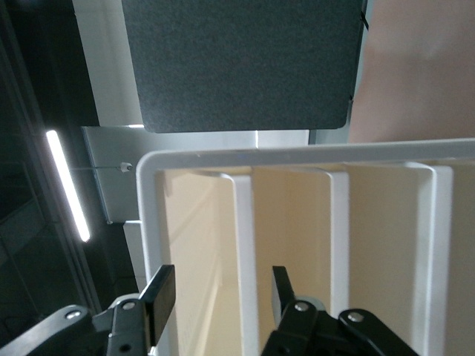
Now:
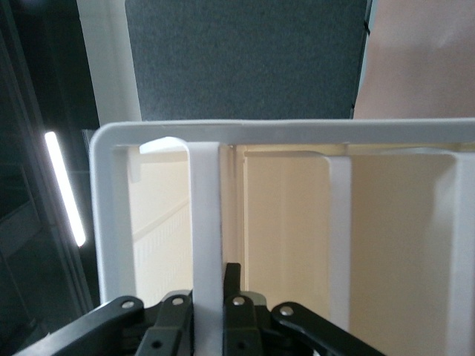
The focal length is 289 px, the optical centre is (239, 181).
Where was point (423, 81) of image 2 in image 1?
[413, 89]
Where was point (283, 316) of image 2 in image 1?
on the gripper
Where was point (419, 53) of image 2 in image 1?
[410, 62]
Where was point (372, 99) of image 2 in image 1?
[369, 100]
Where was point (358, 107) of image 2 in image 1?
[356, 108]
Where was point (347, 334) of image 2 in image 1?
on the gripper
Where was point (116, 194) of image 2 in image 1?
[158, 206]
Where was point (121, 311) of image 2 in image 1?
on the gripper
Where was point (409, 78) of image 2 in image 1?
[401, 84]
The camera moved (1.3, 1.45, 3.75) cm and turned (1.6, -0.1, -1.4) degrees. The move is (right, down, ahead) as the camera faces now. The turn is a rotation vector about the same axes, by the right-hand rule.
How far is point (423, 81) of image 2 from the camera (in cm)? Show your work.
Same point in image 1: (413, 89)
Lens distortion: small
Corrected for the turn = (413, 89) rotated by (-1.6, 0.1, 1.4) degrees = (414, 102)
Shift in y = 102 - 81 = 21 px
Pixels from centre = 102 - 181 = -79 px
Depth = (focal length × move down - pixels from centre × move ahead) / shift = (289 × 1.45 - (-79) × 3.75) / 21 = (419.05 - (-296.25)) / 21 = 715.3 / 21 = 34.1 cm
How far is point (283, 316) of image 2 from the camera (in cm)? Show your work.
Same point in image 1: it moves with the camera, so can't triangulate
Depth ≈ 10.9 cm
